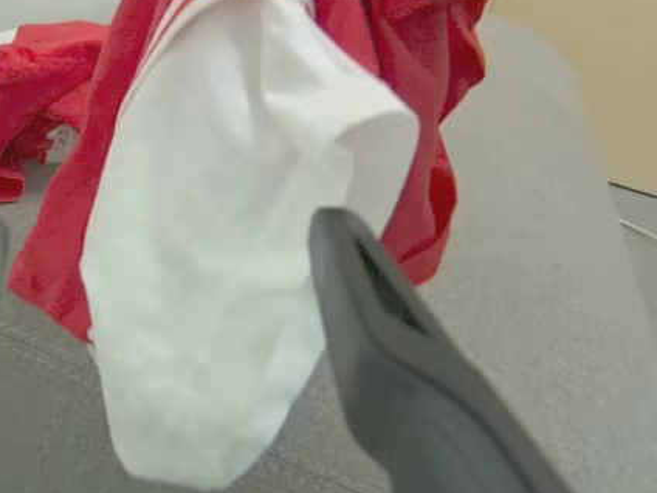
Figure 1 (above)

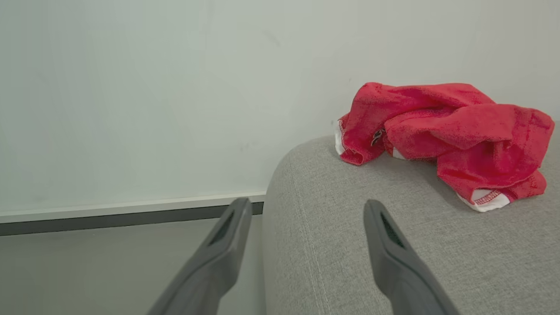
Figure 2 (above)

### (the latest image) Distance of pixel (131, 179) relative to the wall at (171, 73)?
275mm.

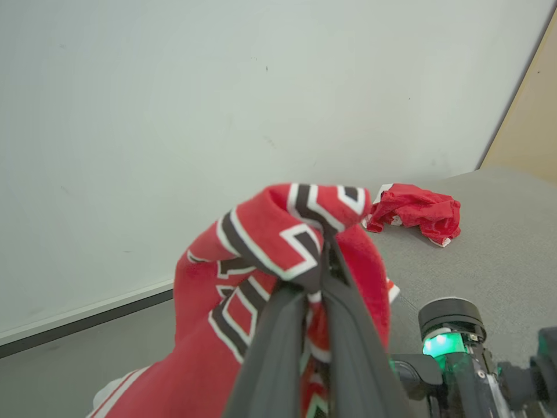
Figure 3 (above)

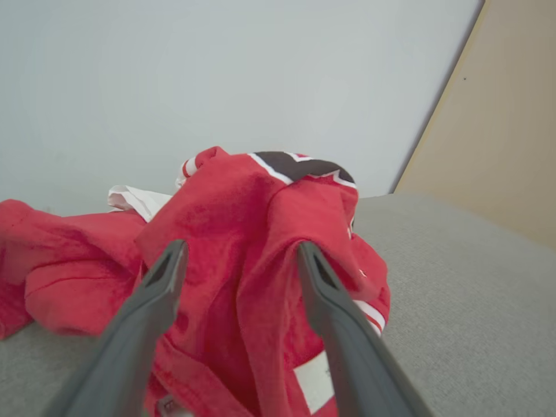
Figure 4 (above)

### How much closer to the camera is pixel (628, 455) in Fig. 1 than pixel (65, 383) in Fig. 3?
187mm.

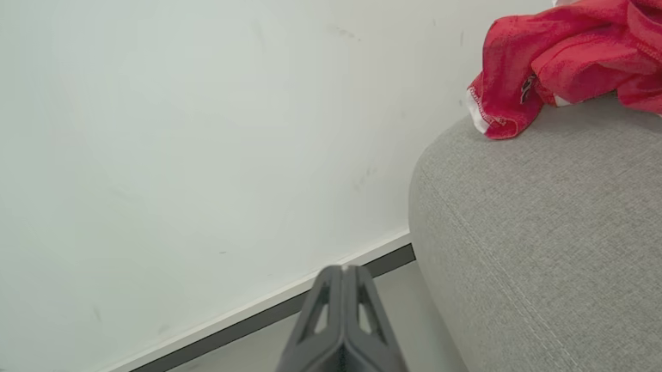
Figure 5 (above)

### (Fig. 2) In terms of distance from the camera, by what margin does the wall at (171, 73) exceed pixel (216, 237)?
507mm.

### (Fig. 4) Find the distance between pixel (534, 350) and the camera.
265mm.

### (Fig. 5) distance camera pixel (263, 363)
766mm.

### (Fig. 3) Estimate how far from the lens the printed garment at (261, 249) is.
80mm.

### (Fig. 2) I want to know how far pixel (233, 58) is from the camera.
590mm.

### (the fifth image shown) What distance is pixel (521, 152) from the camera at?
333mm.

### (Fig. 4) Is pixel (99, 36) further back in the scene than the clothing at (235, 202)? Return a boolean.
True

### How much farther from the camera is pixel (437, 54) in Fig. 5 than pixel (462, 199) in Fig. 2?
426mm.

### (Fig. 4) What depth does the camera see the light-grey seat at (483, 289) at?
338mm.

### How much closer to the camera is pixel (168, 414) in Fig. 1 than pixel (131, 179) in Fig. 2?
513mm.

